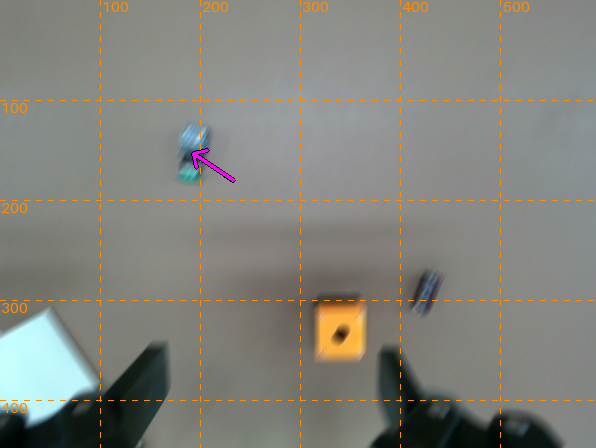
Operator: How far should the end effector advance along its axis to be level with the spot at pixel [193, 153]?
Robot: 15.5 in in the pointing direction.
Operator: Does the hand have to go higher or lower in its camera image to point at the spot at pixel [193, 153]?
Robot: Up from the camera's view.
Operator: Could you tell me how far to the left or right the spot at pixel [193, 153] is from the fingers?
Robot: It's 5.8 in left.
